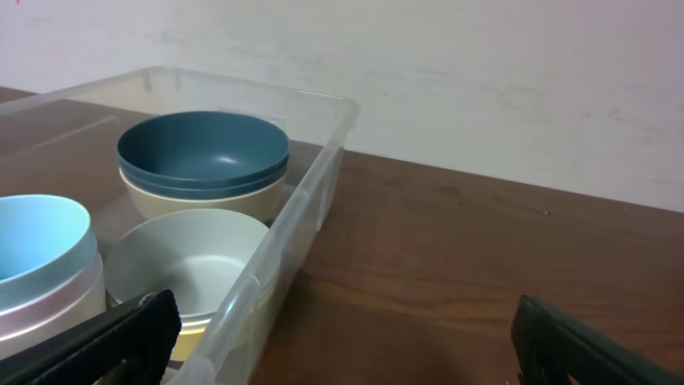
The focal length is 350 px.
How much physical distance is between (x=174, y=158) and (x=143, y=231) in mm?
136

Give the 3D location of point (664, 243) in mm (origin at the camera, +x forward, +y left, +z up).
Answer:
(465, -430, -68)

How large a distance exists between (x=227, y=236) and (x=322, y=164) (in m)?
0.11

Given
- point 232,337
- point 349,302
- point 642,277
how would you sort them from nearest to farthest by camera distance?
point 232,337 → point 349,302 → point 642,277

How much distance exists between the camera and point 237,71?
590 mm

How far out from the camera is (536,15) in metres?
0.48

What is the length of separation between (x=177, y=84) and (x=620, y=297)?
56.2cm

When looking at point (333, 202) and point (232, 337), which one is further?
point (333, 202)

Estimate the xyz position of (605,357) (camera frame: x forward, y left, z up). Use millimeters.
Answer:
(63, -48, -30)

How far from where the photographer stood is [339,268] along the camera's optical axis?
0.36m

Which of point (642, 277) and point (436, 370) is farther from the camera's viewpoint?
point (642, 277)

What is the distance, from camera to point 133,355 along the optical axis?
0.08 m

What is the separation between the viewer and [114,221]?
374 millimetres

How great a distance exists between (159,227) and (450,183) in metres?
0.42

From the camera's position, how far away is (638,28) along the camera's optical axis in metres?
0.46

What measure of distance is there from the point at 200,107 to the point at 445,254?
354 mm

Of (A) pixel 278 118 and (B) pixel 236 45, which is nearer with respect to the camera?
(A) pixel 278 118

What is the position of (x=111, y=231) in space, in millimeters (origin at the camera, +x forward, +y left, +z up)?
(365, 242, -42)

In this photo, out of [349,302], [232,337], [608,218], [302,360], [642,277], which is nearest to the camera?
[232,337]

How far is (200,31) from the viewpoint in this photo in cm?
56.6

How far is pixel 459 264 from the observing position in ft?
1.27

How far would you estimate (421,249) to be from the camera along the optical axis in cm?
40.5

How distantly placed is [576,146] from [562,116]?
2.26 inches
